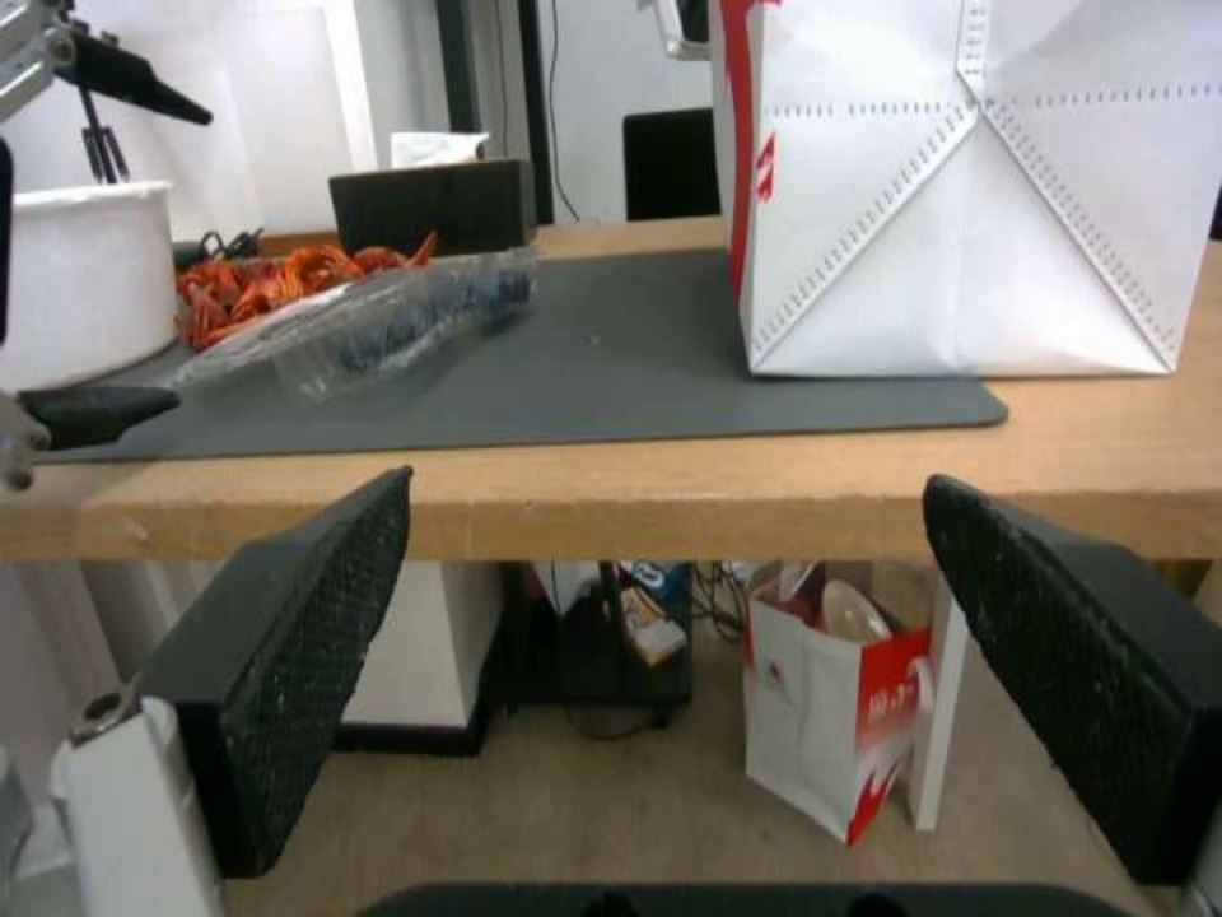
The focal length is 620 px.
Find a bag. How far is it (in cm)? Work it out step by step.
Location: (829, 702)
Edge pixels: (745, 704), (931, 704)
Apparent span = 931 - 745 = 186 px
Physical span: about 29.8 cm
Distance = focal length * physical span / apparent span = 620 * 29.8 / 186 = 99.3 cm
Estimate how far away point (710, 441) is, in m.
0.275
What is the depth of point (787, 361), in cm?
31.4
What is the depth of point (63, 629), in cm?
103.0
